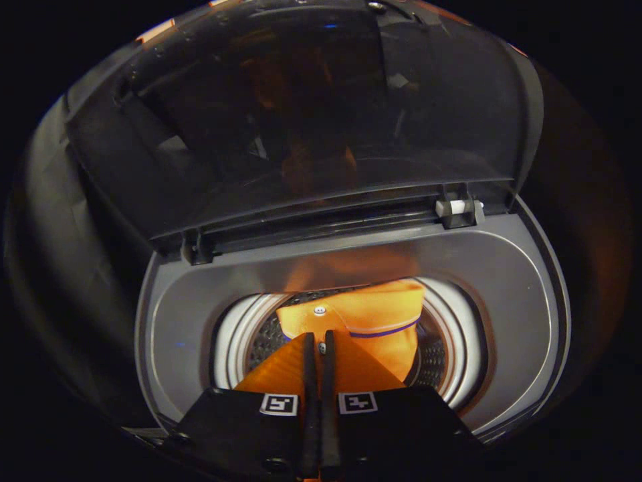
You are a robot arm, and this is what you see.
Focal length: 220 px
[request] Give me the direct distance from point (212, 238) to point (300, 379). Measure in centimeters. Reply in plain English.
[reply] Measured in 3D, the distance from point (212, 238) to point (300, 379) is 16.4 cm.
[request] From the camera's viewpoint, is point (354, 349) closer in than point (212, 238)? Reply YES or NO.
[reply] YES.
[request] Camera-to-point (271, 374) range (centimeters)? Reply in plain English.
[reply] From the viewpoint of this photo, point (271, 374) is 8.3 cm away.
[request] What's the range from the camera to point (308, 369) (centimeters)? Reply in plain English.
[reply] The camera is separated from point (308, 369) by 8.9 cm.
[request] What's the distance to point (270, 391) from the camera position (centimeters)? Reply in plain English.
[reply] From where the picture was taken, point (270, 391) is about 6.8 cm away.
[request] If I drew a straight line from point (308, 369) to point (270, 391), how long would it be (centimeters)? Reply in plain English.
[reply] In the real scene, point (308, 369) and point (270, 391) are separated by 2.6 cm, point to point.
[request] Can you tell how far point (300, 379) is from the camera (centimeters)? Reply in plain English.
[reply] The depth at point (300, 379) is 8.0 cm.
